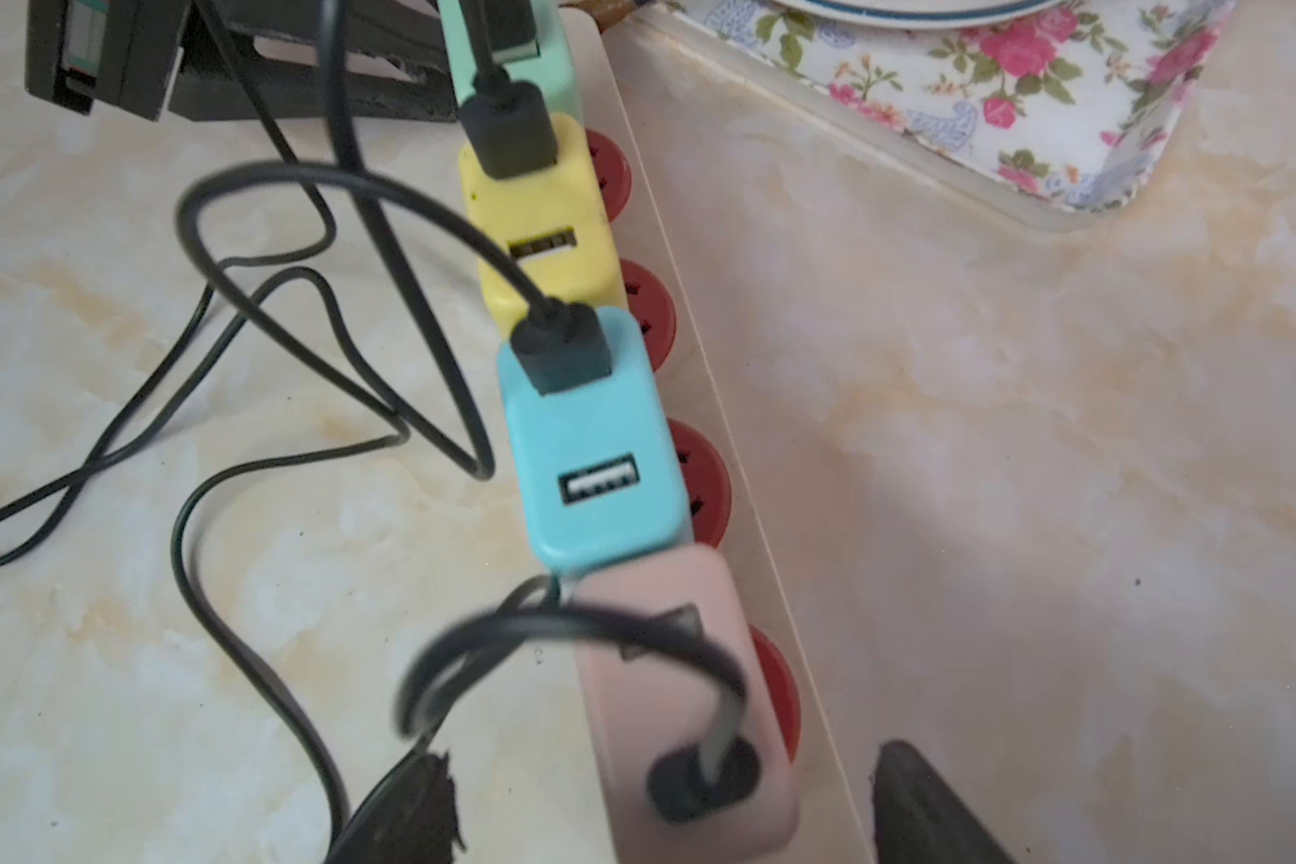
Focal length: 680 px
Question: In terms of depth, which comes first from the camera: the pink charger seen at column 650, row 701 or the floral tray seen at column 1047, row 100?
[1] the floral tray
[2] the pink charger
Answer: 2

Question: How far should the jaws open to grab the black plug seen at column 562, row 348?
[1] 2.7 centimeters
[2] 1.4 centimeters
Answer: 2

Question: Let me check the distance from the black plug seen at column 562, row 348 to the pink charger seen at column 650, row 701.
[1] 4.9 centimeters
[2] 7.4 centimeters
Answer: 1

